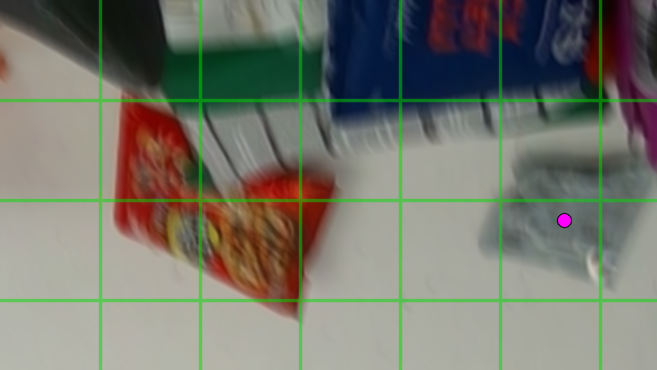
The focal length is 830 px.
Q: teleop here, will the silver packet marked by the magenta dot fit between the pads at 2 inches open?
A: no
